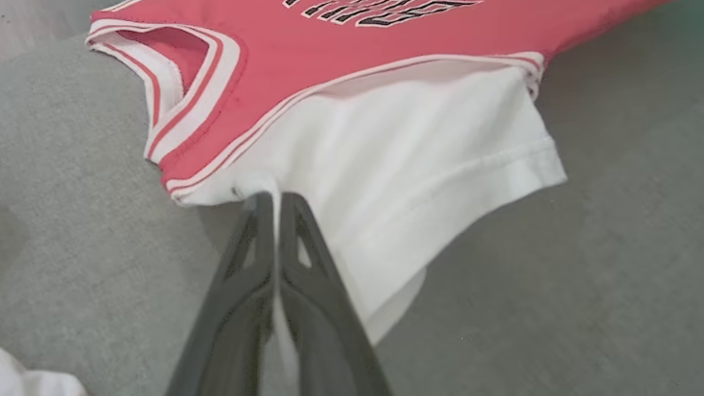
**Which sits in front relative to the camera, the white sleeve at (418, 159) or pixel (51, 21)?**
The white sleeve at (418, 159) is closest.

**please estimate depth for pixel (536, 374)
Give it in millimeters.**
Around 194 mm.

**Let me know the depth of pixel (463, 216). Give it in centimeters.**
About 13.7 cm.

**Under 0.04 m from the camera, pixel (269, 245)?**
No

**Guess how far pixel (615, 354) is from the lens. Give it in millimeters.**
About 205 mm from the camera.

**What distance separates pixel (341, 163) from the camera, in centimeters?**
About 13.6 cm.

